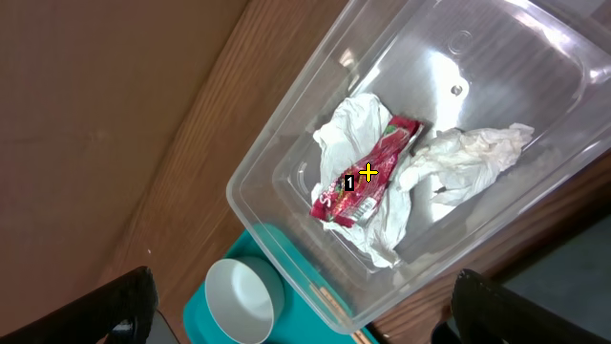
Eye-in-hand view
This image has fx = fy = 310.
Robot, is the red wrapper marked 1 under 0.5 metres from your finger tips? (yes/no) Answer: yes
